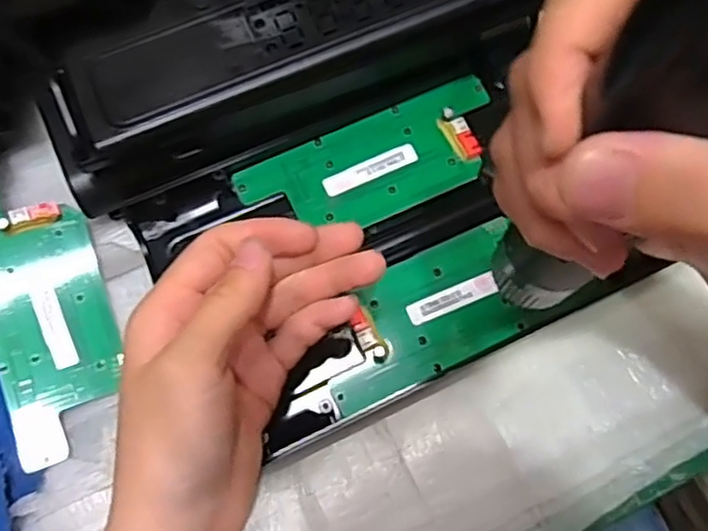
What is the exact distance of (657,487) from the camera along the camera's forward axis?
296mm

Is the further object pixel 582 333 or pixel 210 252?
pixel 582 333

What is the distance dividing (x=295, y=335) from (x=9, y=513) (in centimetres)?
14.4

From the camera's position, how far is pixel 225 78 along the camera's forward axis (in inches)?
11.39

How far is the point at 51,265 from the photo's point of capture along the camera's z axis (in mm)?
312

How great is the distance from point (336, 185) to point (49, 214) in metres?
0.139

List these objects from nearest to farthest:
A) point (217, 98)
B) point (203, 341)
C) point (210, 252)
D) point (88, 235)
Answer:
point (203, 341) → point (210, 252) → point (217, 98) → point (88, 235)

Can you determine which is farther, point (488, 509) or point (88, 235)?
point (88, 235)

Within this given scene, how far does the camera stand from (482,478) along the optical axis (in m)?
0.295

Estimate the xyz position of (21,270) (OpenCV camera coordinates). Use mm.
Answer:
(-157, 2, 308)

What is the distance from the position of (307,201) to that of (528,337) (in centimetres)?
12.5

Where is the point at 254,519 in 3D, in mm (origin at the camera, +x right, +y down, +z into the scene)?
(-43, 111, 286)

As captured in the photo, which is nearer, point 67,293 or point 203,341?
point 203,341

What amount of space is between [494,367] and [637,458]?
74mm

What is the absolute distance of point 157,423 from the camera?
0.214 metres

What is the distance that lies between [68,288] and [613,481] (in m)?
0.266

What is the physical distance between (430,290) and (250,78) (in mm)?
126

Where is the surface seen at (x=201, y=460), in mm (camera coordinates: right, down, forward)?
(-50, 64, 214)

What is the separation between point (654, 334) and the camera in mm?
315

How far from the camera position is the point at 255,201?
1.078ft

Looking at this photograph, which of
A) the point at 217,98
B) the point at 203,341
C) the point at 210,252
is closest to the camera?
the point at 203,341

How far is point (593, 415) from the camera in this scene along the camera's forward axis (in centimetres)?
30.3

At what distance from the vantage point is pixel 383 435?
299mm
